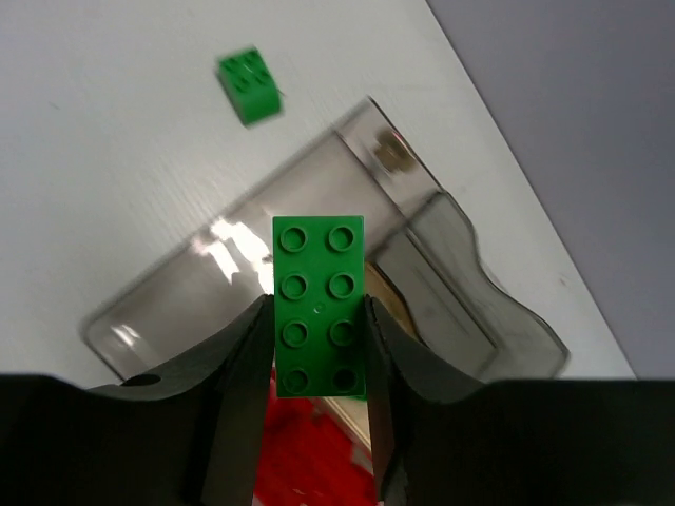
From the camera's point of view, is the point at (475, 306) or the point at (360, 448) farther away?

the point at (475, 306)

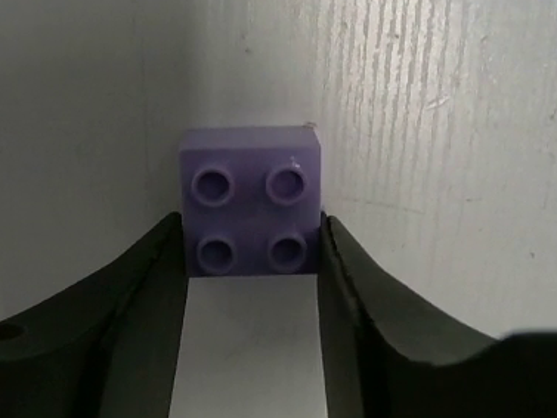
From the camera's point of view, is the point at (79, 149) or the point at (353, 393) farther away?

the point at (79, 149)

